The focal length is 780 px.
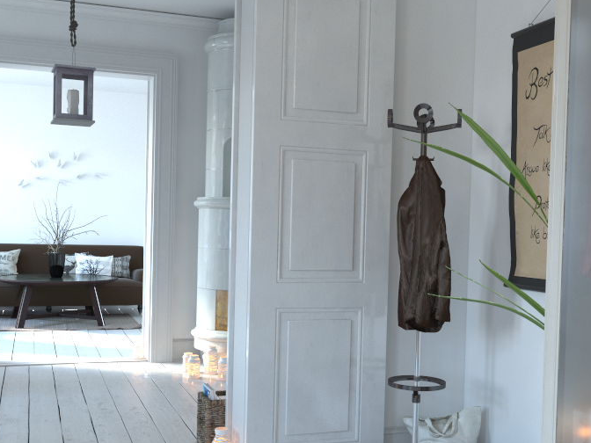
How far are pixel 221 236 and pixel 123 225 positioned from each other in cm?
453

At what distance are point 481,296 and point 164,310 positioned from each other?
130 inches

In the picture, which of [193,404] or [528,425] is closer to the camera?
[528,425]

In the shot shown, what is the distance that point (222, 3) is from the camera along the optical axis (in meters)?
6.01

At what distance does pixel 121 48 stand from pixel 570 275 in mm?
3822

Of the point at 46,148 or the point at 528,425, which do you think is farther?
the point at 46,148

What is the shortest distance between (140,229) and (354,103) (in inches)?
280

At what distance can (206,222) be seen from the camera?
20.0 feet

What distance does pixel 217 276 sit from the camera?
19.7 ft

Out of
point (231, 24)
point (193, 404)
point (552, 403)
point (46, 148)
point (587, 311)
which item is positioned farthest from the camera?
point (46, 148)

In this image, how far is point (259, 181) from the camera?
11.2ft

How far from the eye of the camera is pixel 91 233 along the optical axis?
33.1 feet

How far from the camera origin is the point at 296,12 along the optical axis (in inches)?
137

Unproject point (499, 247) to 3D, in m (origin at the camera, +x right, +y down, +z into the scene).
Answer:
(0.94, 0.12, 3.60)

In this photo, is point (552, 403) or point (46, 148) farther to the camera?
point (46, 148)

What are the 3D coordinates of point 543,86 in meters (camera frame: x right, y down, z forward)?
(1.04, -0.56, 3.26)

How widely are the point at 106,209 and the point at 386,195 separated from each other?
7.12 m

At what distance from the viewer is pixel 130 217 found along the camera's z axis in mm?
10229

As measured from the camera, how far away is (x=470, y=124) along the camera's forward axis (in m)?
2.45

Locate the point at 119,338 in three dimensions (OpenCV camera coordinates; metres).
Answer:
(-1.71, 1.14, 7.57)

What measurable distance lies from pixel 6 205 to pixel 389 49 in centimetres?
736

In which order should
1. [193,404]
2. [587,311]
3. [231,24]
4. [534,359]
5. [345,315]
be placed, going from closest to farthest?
1. [534,359]
2. [345,315]
3. [587,311]
4. [193,404]
5. [231,24]

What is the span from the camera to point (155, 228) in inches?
249
